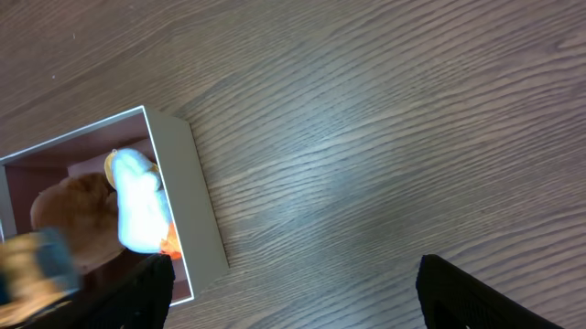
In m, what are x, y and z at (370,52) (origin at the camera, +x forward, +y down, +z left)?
(0.348, -0.130, -0.094)

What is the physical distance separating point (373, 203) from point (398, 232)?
0.140ft

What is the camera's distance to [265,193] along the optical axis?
35.9cm

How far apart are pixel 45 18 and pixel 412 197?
558mm

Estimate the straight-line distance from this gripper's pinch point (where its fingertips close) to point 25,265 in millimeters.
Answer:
229

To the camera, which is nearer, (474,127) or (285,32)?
(474,127)

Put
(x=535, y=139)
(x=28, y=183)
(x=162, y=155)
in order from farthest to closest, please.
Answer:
1. (x=28, y=183)
2. (x=535, y=139)
3. (x=162, y=155)

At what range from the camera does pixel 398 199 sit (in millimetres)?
334

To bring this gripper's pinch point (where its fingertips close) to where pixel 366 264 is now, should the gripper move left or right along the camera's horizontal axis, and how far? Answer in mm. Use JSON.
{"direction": "right", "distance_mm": 87}

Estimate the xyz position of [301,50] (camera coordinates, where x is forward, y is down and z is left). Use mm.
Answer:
(361, -137, -14)

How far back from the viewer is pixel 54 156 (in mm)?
347

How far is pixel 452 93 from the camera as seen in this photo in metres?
0.331

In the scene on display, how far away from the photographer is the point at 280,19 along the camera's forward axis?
0.368 meters

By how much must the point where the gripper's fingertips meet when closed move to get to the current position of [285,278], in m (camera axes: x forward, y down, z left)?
(0.256, 0.101, 0.006)

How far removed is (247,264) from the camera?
35.9 cm

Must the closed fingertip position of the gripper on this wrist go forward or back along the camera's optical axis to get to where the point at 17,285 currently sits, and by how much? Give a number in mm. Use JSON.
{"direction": "forward", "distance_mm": 114}

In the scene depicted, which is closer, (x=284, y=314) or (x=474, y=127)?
(x=474, y=127)

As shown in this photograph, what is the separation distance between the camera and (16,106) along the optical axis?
42.6 cm

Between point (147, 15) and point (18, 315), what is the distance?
1.191 feet

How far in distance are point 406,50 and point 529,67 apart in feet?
0.425

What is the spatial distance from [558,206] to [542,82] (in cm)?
13.2

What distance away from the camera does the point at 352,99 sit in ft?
1.143

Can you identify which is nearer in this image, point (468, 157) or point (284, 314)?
point (468, 157)

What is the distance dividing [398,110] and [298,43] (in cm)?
14.5

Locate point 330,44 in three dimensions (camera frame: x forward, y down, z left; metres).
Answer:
(0.356, -0.143, -0.049)

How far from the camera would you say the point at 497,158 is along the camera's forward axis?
32.0 centimetres

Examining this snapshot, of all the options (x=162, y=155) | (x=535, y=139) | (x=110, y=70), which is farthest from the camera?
(x=110, y=70)
